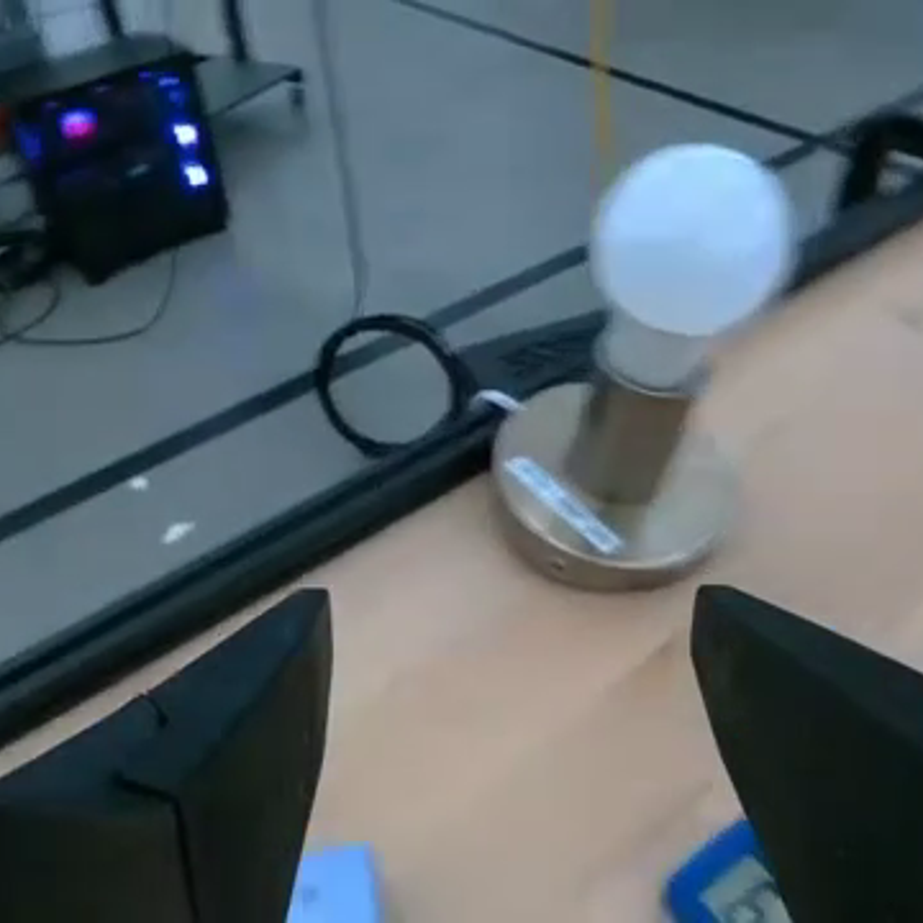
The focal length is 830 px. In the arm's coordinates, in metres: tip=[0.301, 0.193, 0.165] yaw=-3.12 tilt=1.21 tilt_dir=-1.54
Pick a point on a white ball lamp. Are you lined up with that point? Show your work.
White ball lamp: at (670, 385)
Where the gripper would land if lowered vertically: below the image
Gap right in the image ≈ 0.069 m
Gap up in the image ≈ 0.162 m
Image right, in the arm's axes = (cos(yaw), sin(yaw)) = (cos(-3.12), sin(-3.12)) = (-1.000, -0.022)
Image up, in the arm's axes = (-sin(yaw), cos(yaw)) = (0.022, -1.000)
Move = gap right × image right + gap up × image up = 0.069 × (-1.000, -0.022) + 0.162 × (0.022, -1.000) = (-0.065, -0.164) m
Goal = tip + move = (0.301, 0.193) + (-0.065, -0.164) = (0.236, 0.029) m
Distance to move = √((-0.065)² + (-0.164)²) = 0.176 m
Lined up (within 0.02 m)? 0.176 ≥ 0.02, so no
